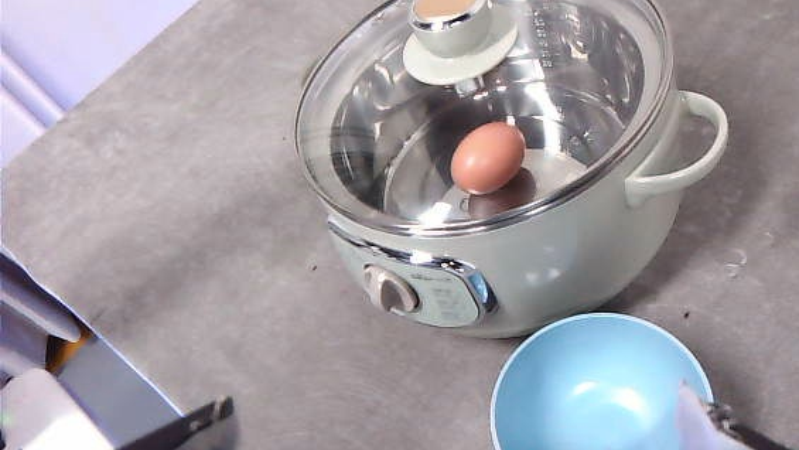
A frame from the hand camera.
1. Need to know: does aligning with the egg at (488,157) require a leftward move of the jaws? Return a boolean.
false
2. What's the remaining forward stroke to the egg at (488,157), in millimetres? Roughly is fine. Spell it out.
three hundred twenty millimetres
